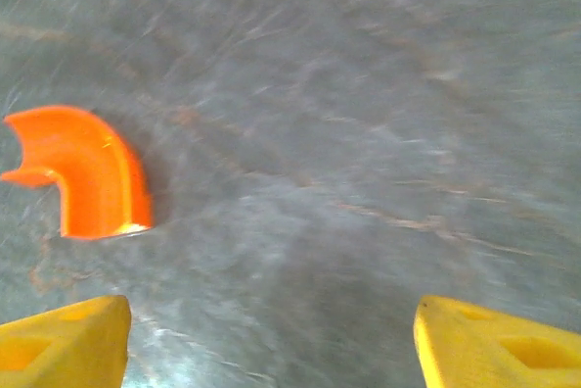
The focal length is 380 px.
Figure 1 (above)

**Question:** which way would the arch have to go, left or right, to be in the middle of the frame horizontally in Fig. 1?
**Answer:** Right.

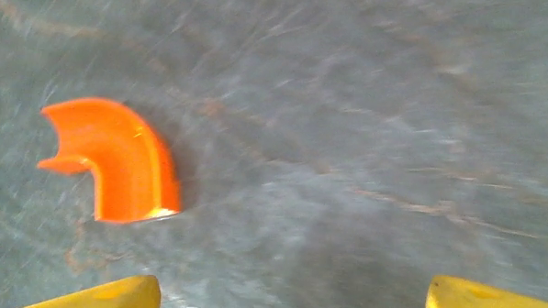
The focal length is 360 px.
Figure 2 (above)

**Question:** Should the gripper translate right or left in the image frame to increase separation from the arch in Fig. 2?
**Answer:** Right.

